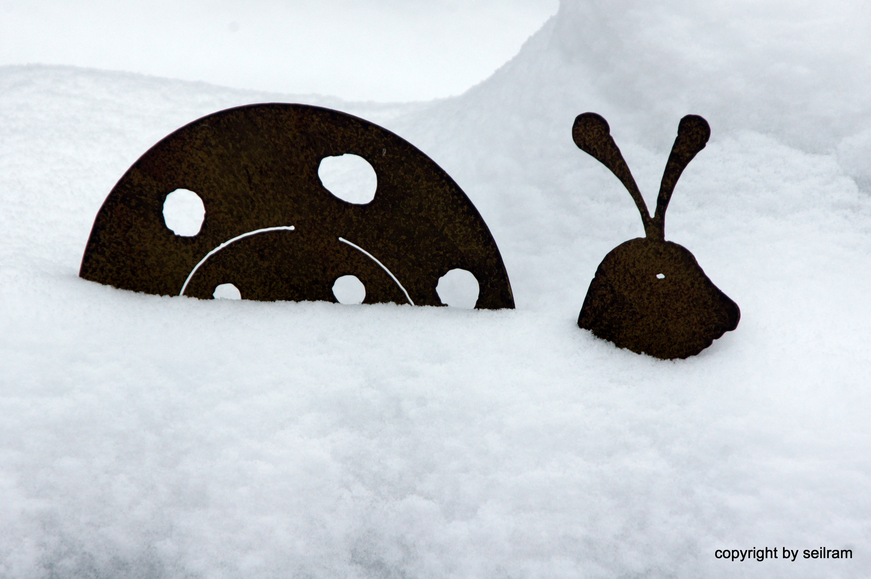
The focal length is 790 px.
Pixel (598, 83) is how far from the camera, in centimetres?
roughly 73.7 cm
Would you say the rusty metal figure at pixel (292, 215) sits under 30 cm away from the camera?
no
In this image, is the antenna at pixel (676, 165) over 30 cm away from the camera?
yes
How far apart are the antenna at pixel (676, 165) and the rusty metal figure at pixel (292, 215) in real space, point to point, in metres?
roughly 0.281 m
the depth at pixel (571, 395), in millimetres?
roughly 505 mm
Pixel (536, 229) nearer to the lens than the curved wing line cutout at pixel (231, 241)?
no
